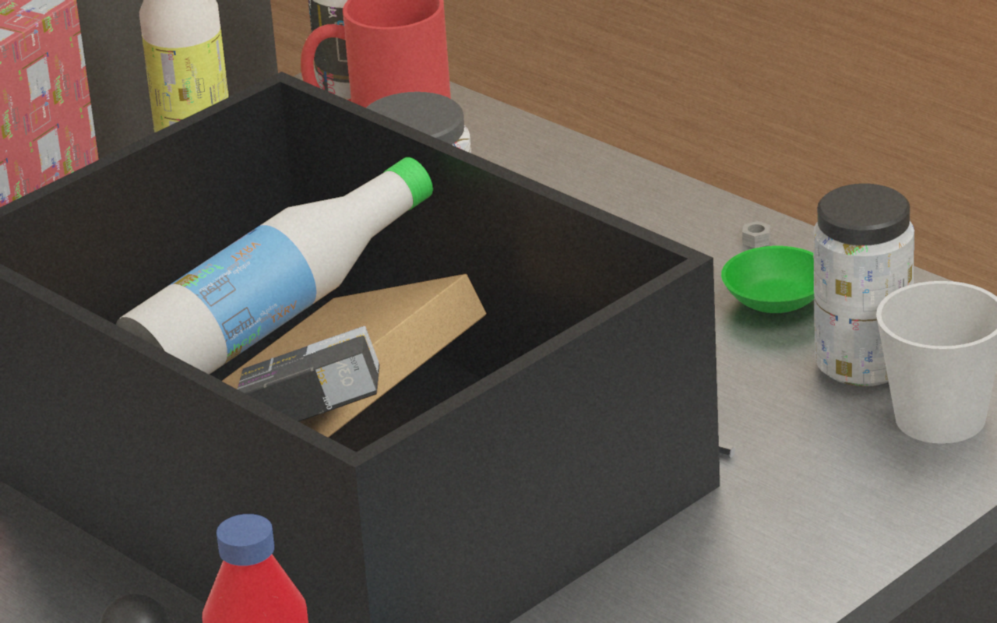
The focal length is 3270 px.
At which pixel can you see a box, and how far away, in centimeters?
(315, 376), 198.4 centimeters

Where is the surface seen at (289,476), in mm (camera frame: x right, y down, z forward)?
(-121, 95, 1887)

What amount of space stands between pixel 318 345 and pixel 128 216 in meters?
0.215

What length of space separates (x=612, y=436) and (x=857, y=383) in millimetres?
251

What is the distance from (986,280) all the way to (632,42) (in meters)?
0.791

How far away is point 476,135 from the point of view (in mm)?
2522

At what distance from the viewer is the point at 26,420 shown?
209.0 cm

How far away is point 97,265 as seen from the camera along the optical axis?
218.0 centimetres

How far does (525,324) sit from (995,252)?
189.9 centimetres

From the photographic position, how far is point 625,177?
245.1 cm

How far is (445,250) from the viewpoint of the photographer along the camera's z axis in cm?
218.7

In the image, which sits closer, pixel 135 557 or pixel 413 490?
pixel 413 490

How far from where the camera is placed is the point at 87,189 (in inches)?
84.68

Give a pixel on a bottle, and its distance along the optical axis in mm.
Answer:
(273, 272), 2047 mm

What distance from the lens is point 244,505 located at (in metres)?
1.937

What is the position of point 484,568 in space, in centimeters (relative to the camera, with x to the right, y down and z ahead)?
(-0.8, 15.3, 194.9)

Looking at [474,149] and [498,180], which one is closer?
[498,180]

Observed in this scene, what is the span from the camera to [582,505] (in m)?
1.997
